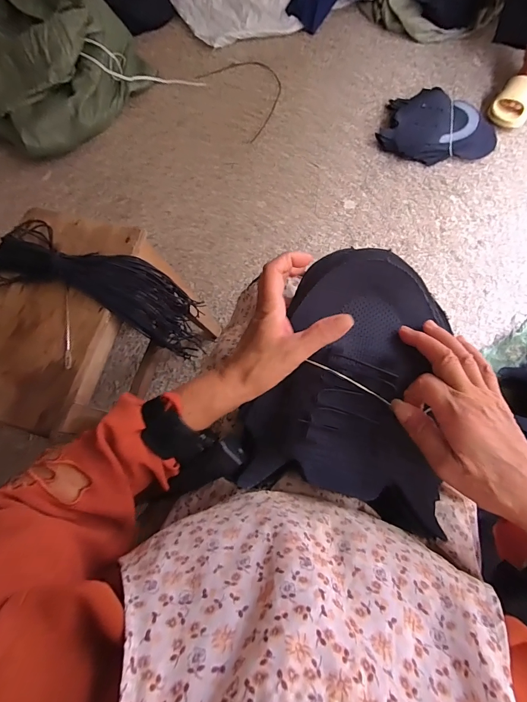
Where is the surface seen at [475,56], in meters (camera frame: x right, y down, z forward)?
(0.680, -0.943, 1.010)

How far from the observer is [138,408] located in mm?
314

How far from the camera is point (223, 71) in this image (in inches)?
45.44

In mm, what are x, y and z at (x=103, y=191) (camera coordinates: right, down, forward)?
(-484, -495, 1078)

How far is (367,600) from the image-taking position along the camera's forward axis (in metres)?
0.211

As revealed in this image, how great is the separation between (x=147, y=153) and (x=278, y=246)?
0.542m

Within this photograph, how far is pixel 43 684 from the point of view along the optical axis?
0.178 meters

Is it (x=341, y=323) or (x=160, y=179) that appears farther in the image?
(x=160, y=179)

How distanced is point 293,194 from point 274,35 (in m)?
0.670

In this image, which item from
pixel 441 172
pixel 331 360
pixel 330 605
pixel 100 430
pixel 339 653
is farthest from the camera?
pixel 441 172

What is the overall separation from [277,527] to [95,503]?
152mm

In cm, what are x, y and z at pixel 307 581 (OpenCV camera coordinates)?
(2.7, 13.1, 20.4)

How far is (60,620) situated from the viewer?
0.641ft

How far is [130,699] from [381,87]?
1393 mm

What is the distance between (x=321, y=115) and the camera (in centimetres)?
103.7

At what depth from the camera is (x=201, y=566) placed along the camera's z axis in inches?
9.04

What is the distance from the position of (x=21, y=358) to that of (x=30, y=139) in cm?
89.4

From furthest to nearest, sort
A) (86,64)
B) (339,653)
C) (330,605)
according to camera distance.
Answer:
(86,64)
(330,605)
(339,653)

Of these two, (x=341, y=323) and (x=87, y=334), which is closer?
(x=341, y=323)

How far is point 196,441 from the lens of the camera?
12.68 inches

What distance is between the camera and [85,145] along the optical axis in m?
1.109

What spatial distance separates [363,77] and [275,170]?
1.476 feet
